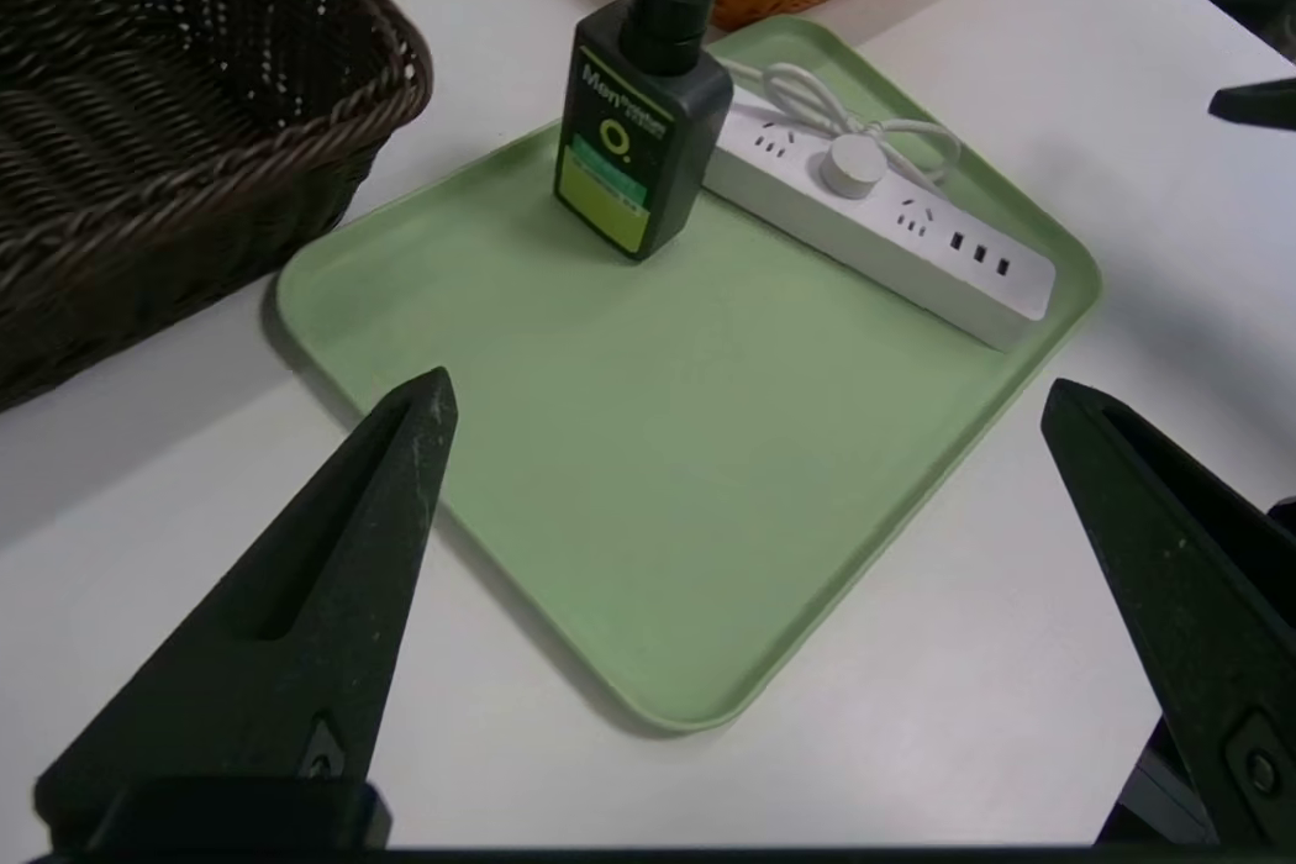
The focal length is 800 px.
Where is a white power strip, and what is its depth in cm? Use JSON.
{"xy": [885, 222], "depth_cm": 40.8}
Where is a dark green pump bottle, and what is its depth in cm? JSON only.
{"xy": [639, 130], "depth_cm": 32.9}
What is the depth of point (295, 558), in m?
0.085
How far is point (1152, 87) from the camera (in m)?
0.591
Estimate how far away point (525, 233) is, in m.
0.389
